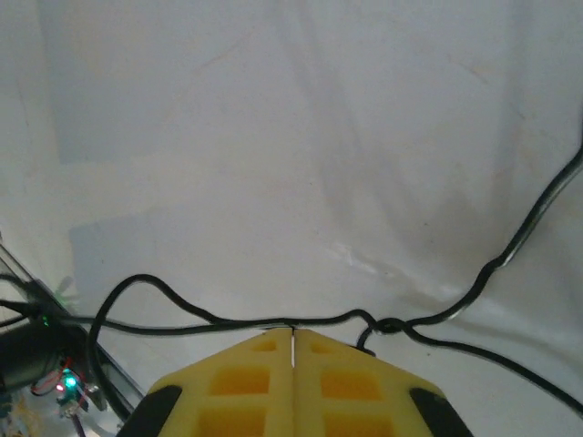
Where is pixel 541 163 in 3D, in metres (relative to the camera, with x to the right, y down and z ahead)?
(0.063, -0.014, 0.088)

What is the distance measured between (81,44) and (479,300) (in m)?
0.261

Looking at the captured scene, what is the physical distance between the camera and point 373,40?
0.353 ft

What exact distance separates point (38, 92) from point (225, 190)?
233 millimetres

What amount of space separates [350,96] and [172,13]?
102 millimetres

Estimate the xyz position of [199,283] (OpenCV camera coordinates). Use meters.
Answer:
(-0.050, 0.036, 0.199)

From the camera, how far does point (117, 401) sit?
34.8 centimetres

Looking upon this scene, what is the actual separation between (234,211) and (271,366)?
103 mm

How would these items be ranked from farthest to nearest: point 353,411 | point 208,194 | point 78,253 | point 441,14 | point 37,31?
point 78,253 > point 37,31 > point 208,194 > point 441,14 > point 353,411

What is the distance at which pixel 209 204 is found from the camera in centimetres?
17.7

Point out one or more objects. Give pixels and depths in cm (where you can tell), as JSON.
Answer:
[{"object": "knot", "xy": [391, 324], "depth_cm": 12.6}, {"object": "cable", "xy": [183, 330]}]

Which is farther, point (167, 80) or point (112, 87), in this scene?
point (112, 87)

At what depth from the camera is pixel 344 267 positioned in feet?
0.438

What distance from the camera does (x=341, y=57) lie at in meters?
0.116

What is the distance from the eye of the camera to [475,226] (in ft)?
0.331

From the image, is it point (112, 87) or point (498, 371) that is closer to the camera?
point (498, 371)

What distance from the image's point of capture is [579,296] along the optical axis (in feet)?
0.292

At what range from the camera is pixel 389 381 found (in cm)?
6.6
